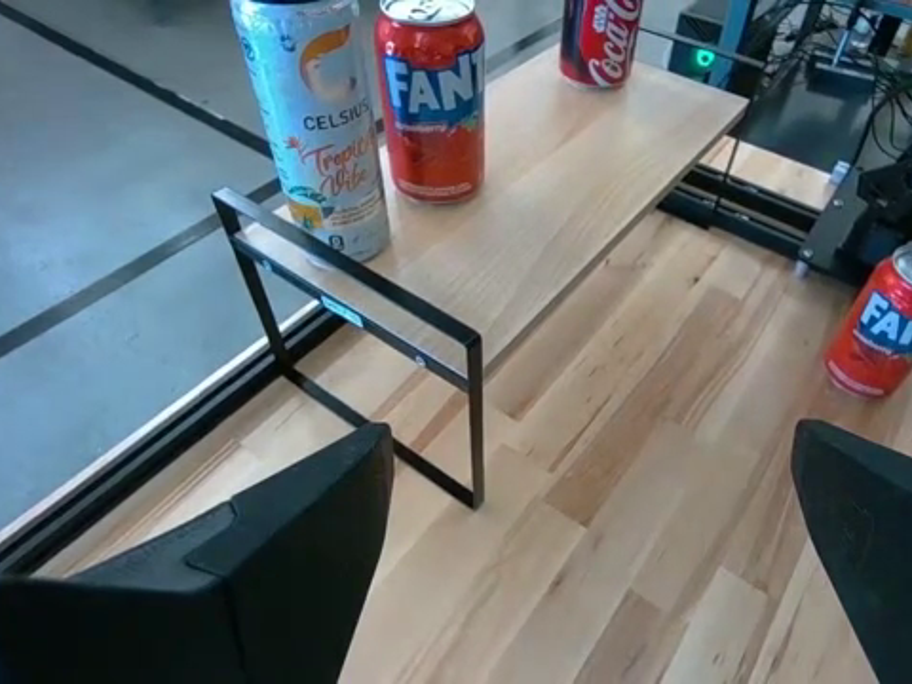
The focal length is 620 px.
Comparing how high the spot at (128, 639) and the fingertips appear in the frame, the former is lower.
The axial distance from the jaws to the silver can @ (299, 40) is 21 cm.
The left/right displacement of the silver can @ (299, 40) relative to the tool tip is 12 cm left.
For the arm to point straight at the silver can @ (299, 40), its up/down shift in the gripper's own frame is 9 cm up.
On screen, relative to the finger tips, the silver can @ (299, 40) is higher.
